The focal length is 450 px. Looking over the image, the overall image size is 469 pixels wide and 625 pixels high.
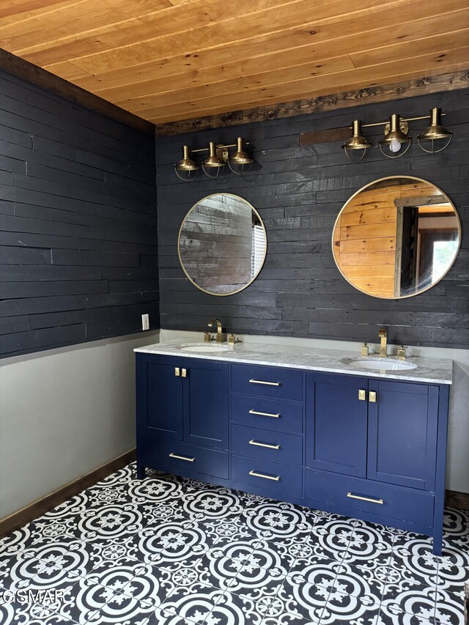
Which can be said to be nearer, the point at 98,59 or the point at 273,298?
the point at 98,59

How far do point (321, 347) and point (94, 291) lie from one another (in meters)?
1.49

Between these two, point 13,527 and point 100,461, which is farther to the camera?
point 100,461

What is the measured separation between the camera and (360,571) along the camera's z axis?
2.07 m

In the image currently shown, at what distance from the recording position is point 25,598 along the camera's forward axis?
6.29ft

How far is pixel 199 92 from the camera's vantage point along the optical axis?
272cm

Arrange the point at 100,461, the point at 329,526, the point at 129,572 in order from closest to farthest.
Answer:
the point at 129,572, the point at 329,526, the point at 100,461

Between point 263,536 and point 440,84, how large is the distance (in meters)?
2.61

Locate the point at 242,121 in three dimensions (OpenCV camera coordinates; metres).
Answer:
(0.06, -1.29, 3.06)

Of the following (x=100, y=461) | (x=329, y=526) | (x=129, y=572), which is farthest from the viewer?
(x=100, y=461)

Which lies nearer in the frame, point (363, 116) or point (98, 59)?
point (98, 59)

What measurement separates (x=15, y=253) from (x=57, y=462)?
1232 mm

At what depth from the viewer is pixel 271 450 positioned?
2.57 metres

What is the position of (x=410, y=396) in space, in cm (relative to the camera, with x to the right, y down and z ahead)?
(86, 41, 222)

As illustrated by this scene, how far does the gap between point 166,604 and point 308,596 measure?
1.95ft

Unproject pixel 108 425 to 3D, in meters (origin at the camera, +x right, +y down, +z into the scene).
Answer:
(-0.85, 0.76, 3.04)

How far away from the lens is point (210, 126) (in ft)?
10.4

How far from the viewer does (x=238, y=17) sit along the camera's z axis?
6.24ft

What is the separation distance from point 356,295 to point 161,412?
143 centimetres

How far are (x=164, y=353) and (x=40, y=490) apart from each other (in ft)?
3.39

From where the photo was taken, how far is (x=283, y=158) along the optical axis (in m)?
2.97

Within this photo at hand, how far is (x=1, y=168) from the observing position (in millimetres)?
2289

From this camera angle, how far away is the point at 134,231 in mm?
3227
